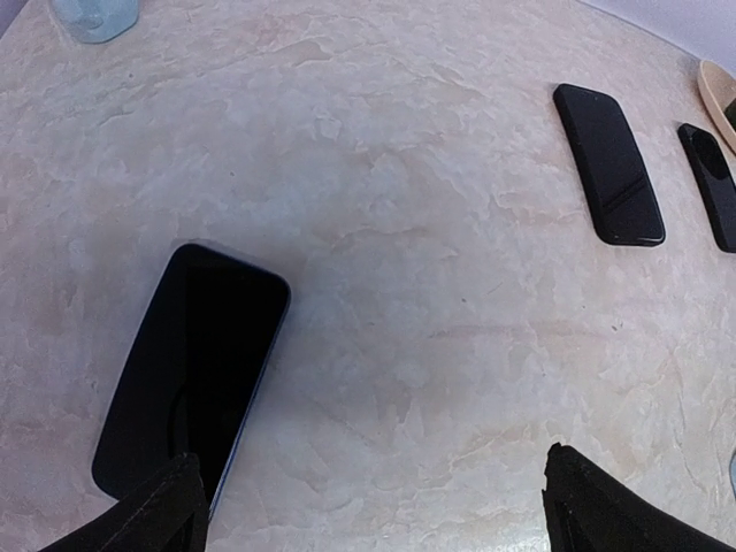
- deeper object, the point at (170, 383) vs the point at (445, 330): The point at (445, 330)
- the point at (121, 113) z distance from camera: 23.5 centimeters
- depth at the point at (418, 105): 27.5 centimeters
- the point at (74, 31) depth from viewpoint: 22.8 centimeters
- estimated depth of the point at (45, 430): 16.9 centimeters
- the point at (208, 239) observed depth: 22.0 centimeters
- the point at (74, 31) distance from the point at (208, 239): 23.5 centimeters
